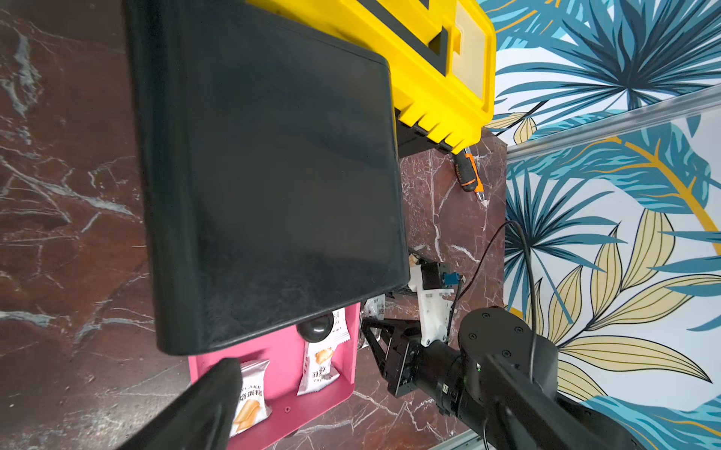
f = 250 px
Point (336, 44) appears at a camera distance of 19.4 centimeters.
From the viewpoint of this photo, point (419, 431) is 48.3 centimeters away.
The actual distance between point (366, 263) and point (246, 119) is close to 12.4 centimeters.
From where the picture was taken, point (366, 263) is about 19.9 centimeters away.
